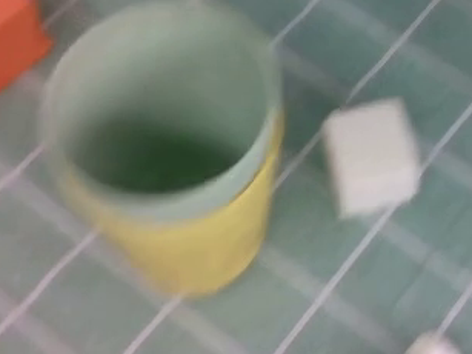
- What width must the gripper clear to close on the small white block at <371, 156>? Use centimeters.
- 4.3 centimeters, roughly.
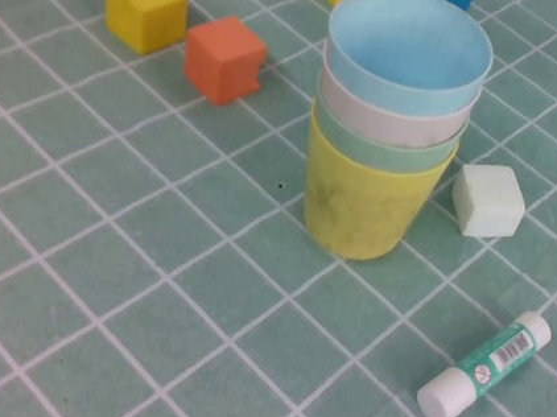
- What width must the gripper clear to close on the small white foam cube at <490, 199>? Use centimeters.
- 4.5 centimeters, roughly.
